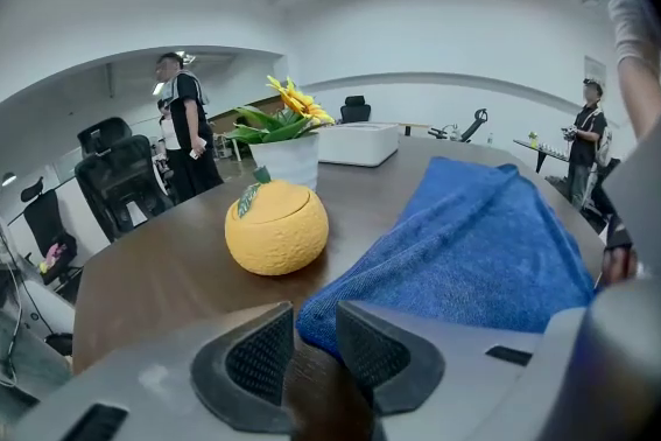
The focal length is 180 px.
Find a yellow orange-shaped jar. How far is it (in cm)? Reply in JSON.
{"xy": [276, 228], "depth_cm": 12.5}
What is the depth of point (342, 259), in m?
0.16
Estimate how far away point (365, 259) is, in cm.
15.6
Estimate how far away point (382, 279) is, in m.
0.13
